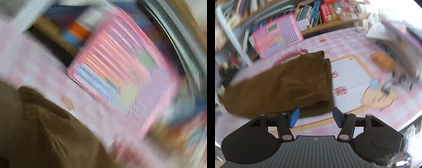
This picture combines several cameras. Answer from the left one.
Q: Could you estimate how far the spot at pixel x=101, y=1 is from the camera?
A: 52 centimetres
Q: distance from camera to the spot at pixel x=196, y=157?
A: 87 centimetres
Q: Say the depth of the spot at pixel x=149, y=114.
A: 67 centimetres
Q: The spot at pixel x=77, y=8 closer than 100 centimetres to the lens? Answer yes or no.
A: Yes
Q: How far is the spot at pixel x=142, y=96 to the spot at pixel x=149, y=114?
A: 7 centimetres
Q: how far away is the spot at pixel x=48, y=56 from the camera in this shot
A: 52 centimetres
